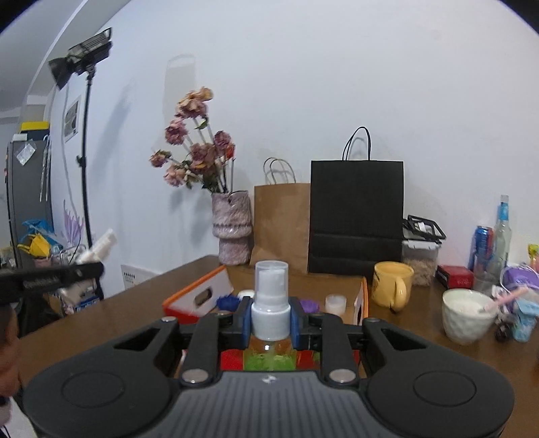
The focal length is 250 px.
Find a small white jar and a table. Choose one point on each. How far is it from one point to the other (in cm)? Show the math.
Small white jar: pixel (335, 303), depth ~ 49.4 cm
Table: pixel (418, 325), depth ~ 41.1 cm
Difference across the image ~ 16.1 cm
Depth difference = 49.4 - 41.1 = 8.3 cm
Straight-line distance = sqrt(difference across the image**2 + depth difference**2) = sqrt(16.1**2 + 8.3**2) = 18.1 cm
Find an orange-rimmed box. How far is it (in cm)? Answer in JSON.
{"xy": [198, 294], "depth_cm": 49.1}
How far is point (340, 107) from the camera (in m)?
0.671
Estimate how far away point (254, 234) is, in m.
0.841
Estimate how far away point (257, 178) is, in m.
0.844
